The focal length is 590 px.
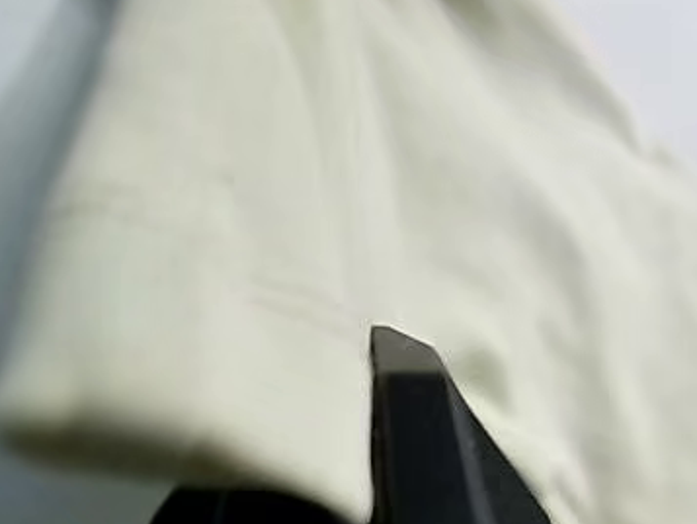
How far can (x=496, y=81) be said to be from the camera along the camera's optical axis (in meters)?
0.197

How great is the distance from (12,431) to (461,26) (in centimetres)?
17.4

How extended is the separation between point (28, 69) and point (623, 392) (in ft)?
0.577

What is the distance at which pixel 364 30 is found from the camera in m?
0.165

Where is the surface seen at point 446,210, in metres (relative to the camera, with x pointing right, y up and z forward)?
(0.026, 0.014, 0.160)

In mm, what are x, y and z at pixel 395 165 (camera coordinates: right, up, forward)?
(12, 25, 154)

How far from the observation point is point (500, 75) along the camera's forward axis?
20.0 cm

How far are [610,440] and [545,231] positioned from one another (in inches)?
2.55

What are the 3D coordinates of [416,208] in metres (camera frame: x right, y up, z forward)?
(0.018, 0.014, 0.153)

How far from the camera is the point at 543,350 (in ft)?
0.538

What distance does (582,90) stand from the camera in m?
0.226

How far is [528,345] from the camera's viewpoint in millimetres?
161

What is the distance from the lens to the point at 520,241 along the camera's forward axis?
0.174 m

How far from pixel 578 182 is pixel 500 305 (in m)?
0.071

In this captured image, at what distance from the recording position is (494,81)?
19.7cm

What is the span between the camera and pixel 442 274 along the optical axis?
0.493 feet

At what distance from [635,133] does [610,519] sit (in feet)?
0.515
